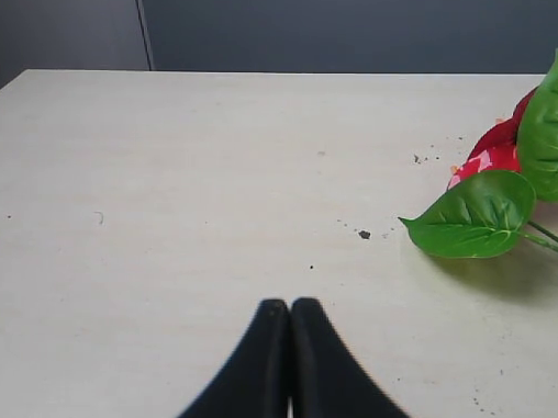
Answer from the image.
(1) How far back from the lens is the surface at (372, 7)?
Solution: 79.2 centimeters.
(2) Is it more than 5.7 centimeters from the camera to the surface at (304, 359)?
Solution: Yes.
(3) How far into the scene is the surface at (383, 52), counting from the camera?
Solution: 82.9 centimeters.
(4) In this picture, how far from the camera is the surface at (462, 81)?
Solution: 62.9 centimeters.
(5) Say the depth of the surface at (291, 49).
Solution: 84.5 centimeters.
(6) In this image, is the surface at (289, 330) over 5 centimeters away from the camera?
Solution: Yes.
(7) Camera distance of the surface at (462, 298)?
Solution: 35.2 centimeters.
